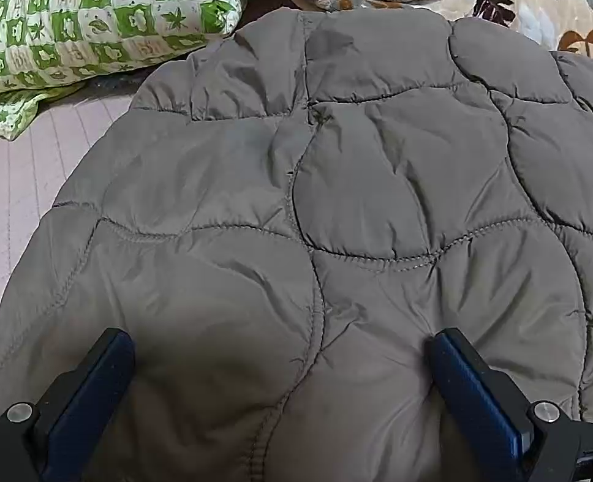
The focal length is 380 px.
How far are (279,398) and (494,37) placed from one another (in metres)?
0.246

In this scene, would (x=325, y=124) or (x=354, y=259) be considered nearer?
(x=354, y=259)

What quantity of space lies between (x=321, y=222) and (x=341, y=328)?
0.041m

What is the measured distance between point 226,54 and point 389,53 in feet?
0.341

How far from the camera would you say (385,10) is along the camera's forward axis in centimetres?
20.9

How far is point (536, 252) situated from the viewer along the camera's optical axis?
11.5 cm

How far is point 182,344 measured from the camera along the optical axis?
0.112m

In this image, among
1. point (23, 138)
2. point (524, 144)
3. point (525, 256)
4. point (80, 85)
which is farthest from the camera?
point (80, 85)

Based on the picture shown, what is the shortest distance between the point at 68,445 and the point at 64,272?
0.087 meters

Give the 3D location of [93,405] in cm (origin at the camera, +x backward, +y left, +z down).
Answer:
(-8.1, 5.2, 4.3)

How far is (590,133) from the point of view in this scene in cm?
14.5

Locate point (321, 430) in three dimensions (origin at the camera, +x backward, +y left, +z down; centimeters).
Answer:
(-9.4, -0.7, 5.2)

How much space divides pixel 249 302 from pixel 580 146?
16.4 centimetres

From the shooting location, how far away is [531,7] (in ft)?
1.097

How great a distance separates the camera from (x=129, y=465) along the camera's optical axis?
0.091m

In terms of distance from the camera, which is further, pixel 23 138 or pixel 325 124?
pixel 23 138

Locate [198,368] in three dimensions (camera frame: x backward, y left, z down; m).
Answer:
(-0.107, 0.029, 0.039)

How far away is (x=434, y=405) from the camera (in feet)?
0.321

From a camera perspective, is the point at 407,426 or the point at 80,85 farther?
the point at 80,85

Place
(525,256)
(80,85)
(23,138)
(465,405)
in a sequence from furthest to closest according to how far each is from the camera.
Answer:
(80,85)
(23,138)
(525,256)
(465,405)

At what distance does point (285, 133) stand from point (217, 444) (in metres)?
0.135

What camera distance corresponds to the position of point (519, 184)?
0.132m

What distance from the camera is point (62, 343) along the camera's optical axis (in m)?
0.111
